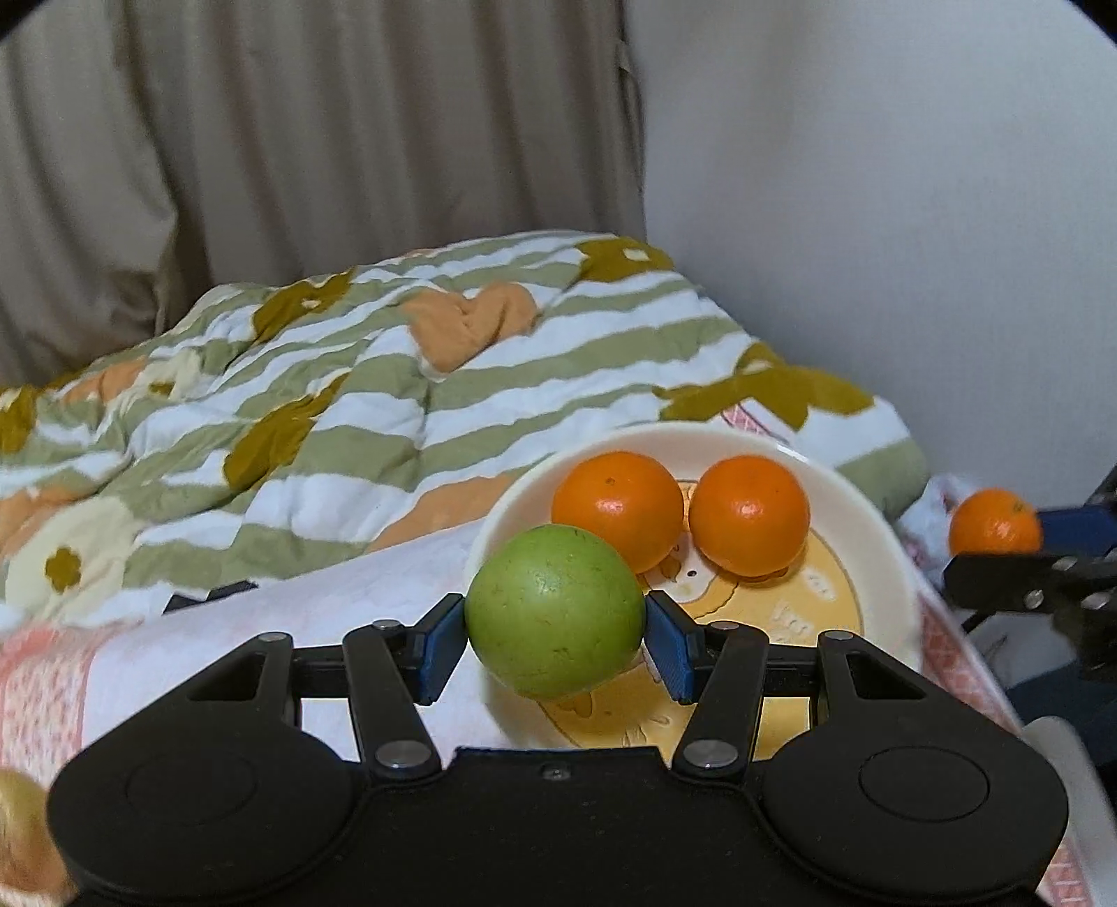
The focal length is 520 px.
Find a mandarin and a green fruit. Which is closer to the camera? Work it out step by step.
Mandarin: pixel (622, 495), depth ≈ 22.2 cm
Green fruit: pixel (556, 605), depth ≈ 12.8 cm
Comparison: 12.8 < 22.2
Answer: green fruit
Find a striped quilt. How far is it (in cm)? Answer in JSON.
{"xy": [280, 436], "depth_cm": 59.6}
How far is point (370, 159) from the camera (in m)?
0.981
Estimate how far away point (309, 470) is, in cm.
51.1
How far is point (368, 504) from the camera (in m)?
0.521
